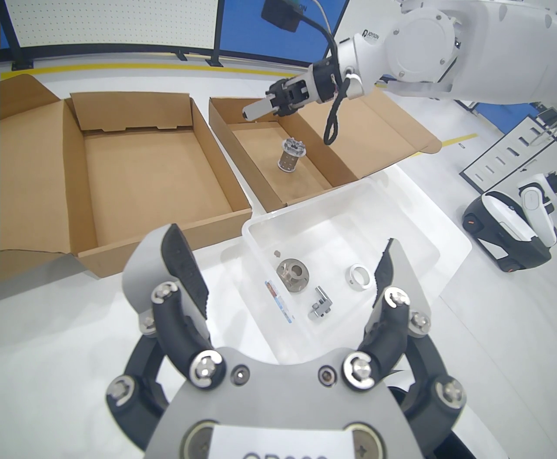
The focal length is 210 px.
A straight line from the small bracket at column 320, row 306 to the point at column 422, row 322 would be 0.264 m long.
A straight line from the round flange at column 293, row 274 to the point at column 491, row 344 would be 1.406 m long.
A straight line from the point at column 336, row 67 to the point at column 497, row 166 would be 2.469 m long.
A straight line from the point at column 256, row 172 to the point at column 437, row 353 would be 0.347 m long.
Along the camera's viewing axis, the small bracket at column 320, row 306 is 0.329 m out.
